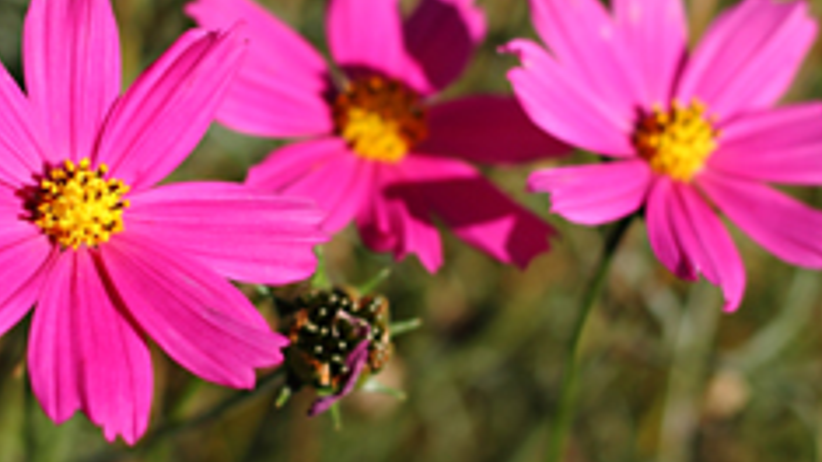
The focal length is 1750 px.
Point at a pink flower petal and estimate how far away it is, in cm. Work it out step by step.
Location: (89, 351)
Opposite edges: (61, 257), (117, 439)
Size in pixels = √((117 − 61)² + (439 − 257)²) = 190 px
Real size ≈ 2.6 cm
Depth = focal length × real size / size in pixels = 1750 × 2.6 / 190 = 23.9 cm
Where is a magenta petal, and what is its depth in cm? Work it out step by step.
Location: (232, 229)
Opposite edges: (131, 204), (313, 246)
Size in pixels = √((313 − 131)² + (246 − 204)²) = 187 px
Real size ≈ 2.6 cm
Depth = focal length × real size / size in pixels = 1750 × 2.6 / 187 = 24.3 cm
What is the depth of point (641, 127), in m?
0.291
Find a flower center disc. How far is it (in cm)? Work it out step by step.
Location: (78, 204)
Opposite edges: (29, 204), (127, 204)
Size in pixels = 127 − 29 = 98 px
Real size ≈ 1.4 cm
Depth = focal length × real size / size in pixels = 1750 × 1.4 / 98 = 25.0 cm
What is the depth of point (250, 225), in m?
0.247
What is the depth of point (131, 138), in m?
0.258
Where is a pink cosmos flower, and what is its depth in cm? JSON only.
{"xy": [78, 208], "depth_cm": 25.6}
